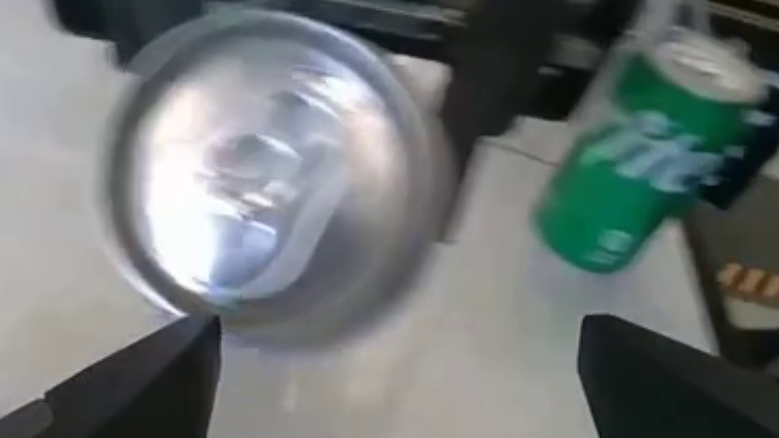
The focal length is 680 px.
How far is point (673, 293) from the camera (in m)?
0.377
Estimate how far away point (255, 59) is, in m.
0.131
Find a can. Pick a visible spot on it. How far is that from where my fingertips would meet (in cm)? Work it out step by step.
Where the fingertips would meet: pixel (410, 347), depth ≈ 11.0 cm
Can: pixel (650, 151), depth ≈ 30.2 cm
Forward = object depth − fingertip depth = 30.2 − 11.0 = 19.2 cm
Right of the fingertips ≈ 12.5 cm
Down from the fingertips ≈ -5.4 cm
Distance = √(forward² + right² + down²) = √(19.2² + 12.5² + (-5.4)²) = 23.5 cm
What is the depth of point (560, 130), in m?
0.453
